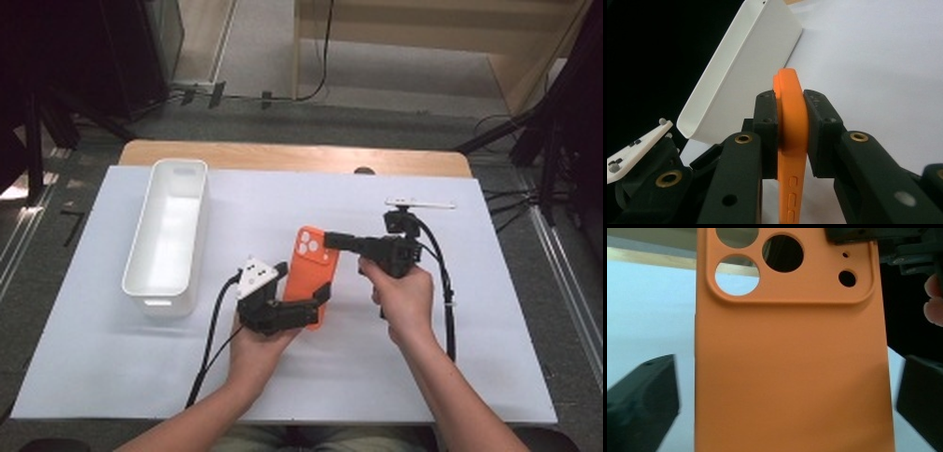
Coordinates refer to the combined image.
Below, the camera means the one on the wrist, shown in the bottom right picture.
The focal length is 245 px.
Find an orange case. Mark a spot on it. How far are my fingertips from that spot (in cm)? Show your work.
Where the fingertips would meet: pixel (782, 379), depth ≈ 11.4 cm
Orange case: pixel (794, 384), depth ≈ 7.9 cm
Forward = object depth − fingertip depth = 7.9 − 11.4 = -3.5 cm
Right of the fingertips ≈ 0.1 cm
Down from the fingertips ≈ 0.0 cm
Total distance = √(forward² + right² + down²) = √((-3.5)² + 0.1² + 0.0²) = 3.5 cm
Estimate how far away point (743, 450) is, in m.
0.08
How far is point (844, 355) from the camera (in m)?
0.08
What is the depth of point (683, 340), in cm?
23.5
